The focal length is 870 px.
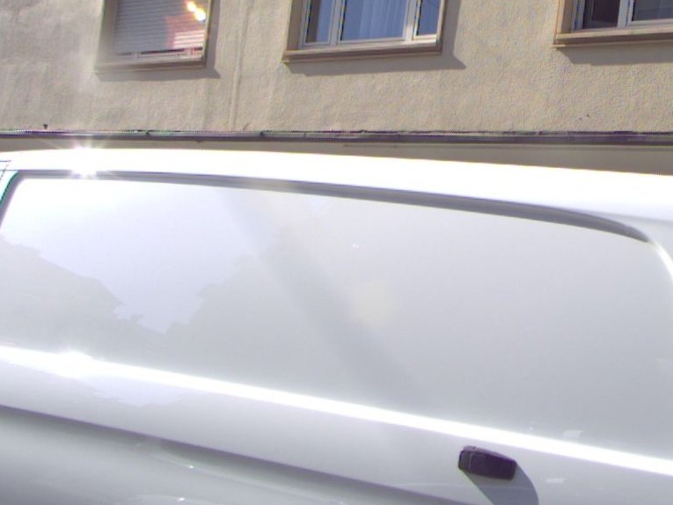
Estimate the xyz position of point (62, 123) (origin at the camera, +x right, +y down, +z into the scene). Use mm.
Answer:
(-3943, -1798, 13772)

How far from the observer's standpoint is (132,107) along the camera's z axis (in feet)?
41.8

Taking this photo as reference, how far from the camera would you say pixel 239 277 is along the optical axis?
235cm

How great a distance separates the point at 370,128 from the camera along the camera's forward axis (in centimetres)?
994

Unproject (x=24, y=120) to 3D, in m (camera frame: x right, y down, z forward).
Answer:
(-4.68, -1.91, 14.42)

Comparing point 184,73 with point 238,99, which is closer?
point 238,99

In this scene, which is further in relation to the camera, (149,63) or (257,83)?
(149,63)

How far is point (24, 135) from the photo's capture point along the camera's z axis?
39.7ft

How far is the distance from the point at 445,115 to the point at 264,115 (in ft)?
8.81

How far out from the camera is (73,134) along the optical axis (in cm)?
1355

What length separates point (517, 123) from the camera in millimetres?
8690

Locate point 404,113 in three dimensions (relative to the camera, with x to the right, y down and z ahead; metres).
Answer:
(0.77, -1.46, 9.67)

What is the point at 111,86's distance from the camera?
1310 centimetres

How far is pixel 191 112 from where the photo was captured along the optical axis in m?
11.9

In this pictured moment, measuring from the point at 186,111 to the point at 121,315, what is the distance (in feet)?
32.0

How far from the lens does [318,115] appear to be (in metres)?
10.5

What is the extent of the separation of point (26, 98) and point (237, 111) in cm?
462

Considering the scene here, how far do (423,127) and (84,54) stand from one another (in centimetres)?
633

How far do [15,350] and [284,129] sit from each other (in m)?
8.22

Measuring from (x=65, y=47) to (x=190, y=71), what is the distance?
2834 millimetres
